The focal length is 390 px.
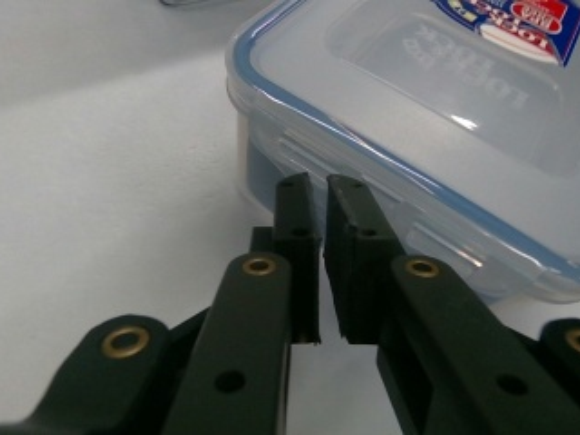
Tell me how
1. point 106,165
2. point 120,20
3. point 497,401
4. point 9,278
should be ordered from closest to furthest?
point 497,401
point 9,278
point 106,165
point 120,20

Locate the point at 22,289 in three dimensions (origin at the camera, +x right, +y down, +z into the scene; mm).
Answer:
(-94, 25, 138)

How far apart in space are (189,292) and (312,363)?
0.168 feet

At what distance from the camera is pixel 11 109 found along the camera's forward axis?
17.6cm

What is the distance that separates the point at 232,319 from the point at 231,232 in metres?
0.098

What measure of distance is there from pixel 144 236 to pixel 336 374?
8.9cm

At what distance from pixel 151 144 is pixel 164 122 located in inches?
0.55

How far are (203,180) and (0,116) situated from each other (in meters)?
0.095

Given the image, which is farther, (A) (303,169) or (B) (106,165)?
(B) (106,165)

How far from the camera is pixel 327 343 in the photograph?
0.466 ft

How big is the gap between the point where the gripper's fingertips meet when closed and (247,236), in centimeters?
5.5

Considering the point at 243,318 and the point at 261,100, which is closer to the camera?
the point at 243,318

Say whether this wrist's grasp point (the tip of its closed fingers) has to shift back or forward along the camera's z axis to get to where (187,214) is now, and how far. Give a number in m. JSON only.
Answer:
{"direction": "forward", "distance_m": 0.049}

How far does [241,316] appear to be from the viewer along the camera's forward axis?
6.4 cm

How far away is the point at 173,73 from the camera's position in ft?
0.656

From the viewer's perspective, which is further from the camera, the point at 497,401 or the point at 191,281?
the point at 191,281

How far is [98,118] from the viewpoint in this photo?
0.180m

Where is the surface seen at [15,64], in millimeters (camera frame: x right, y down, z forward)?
(-133, -74, 190)

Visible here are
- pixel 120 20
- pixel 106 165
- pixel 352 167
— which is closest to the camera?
pixel 352 167

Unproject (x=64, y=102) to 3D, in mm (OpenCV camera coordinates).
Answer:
(-105, -53, 182)

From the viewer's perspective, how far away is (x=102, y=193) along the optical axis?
0.528 ft

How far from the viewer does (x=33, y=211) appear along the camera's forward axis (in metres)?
0.153

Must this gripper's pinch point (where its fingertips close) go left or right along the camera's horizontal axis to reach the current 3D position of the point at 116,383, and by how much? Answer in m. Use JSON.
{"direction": "left", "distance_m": 0.034}

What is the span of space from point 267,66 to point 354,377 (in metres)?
0.110

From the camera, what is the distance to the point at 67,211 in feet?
0.508

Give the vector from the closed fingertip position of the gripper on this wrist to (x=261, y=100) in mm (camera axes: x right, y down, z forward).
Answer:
(-19, -37, 8)

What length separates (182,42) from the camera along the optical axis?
212 millimetres
